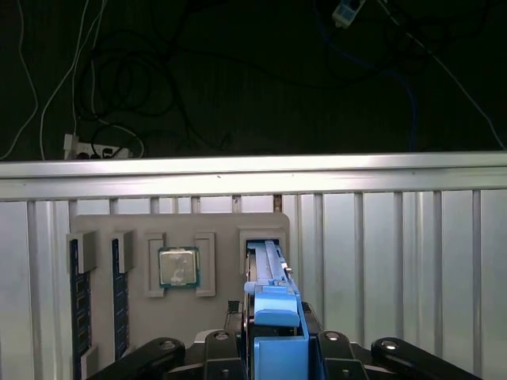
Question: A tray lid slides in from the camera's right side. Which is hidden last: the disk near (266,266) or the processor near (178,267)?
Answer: the processor

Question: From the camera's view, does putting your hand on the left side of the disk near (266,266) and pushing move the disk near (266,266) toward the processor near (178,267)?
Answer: no

